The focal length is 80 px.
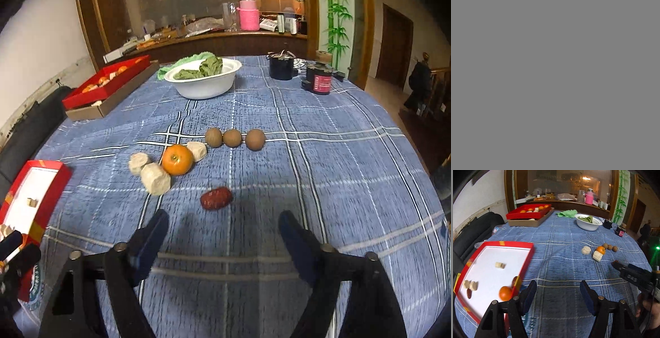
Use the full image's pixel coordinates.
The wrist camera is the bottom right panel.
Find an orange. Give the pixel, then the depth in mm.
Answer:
(505, 293), 122 mm

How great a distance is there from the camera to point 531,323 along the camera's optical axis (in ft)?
0.373

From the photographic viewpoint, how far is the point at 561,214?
472mm

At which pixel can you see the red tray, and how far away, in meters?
(529, 252), 0.205 meters

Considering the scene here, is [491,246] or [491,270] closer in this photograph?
[491,270]

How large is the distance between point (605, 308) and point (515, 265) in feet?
0.723

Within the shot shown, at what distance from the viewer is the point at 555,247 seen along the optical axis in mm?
259

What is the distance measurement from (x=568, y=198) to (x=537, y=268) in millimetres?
973

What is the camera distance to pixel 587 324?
4.43 inches

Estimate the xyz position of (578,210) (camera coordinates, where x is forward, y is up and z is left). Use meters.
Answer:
(0.666, 0.523, -0.220)

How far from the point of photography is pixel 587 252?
0.232 meters

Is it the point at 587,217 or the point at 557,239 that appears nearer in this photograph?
the point at 557,239

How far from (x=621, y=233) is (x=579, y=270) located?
42.1 cm

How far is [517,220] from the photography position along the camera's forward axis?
1.148ft

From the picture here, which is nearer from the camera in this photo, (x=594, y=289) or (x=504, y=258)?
(x=594, y=289)

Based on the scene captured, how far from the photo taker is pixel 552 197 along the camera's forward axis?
2.392 feet

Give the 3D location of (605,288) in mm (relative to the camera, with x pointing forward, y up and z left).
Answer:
(166, -67, -123)

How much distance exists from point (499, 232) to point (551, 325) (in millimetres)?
478

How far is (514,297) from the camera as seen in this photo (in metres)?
0.072
